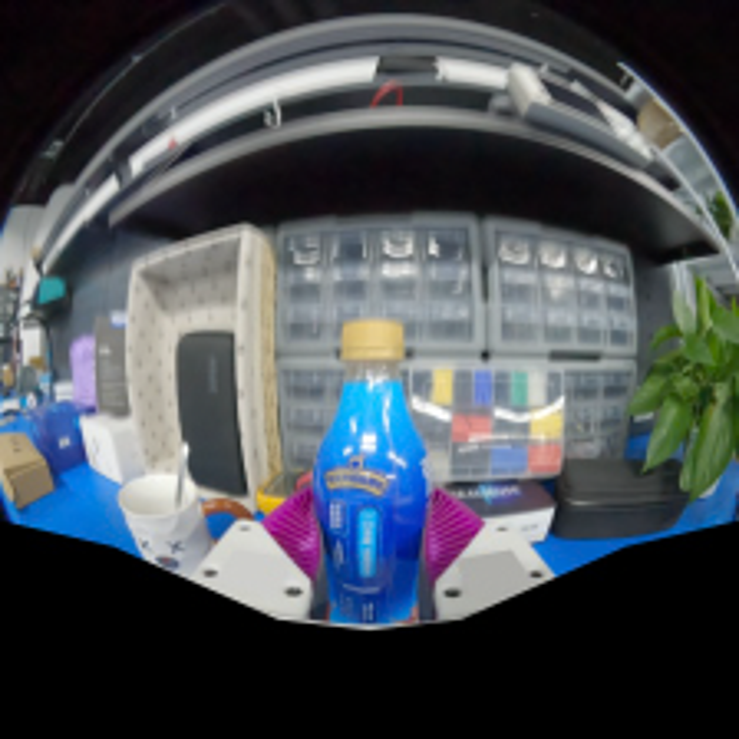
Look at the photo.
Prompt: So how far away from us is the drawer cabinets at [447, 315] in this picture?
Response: 35.4 cm

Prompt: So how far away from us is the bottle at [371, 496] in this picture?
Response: 9.8 cm

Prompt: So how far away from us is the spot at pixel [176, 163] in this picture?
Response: 25.5 cm

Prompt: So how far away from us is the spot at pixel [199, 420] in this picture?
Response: 31.5 cm

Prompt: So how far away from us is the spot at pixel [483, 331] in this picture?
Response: 34.4 cm

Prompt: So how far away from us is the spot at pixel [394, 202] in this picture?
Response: 42.4 cm

